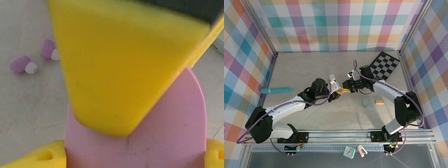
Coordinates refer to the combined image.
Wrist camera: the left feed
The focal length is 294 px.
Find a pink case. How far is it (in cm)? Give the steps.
Pixel: (137, 147)
Endpoints: (66, 148), (205, 148)
Apparent span = 205 - 66 = 139 px
True span ≈ 3.8 cm
Depth = focal length * true span / apparent span = 294 * 3.8 / 139 = 8.0 cm
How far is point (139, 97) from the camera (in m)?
0.064
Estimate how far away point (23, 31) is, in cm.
33.6
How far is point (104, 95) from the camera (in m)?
0.067
